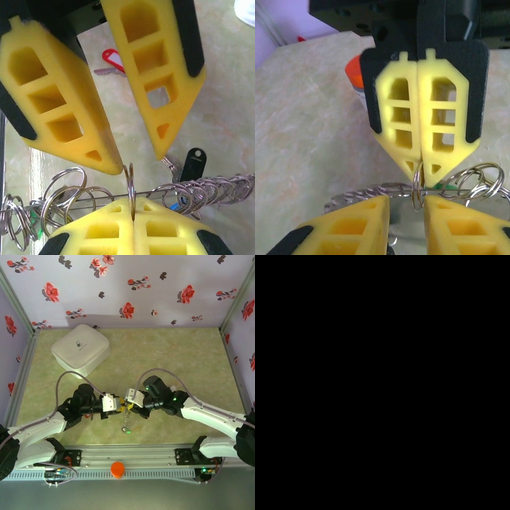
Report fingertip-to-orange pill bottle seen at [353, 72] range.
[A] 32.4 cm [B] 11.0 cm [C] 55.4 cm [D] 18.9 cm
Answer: D
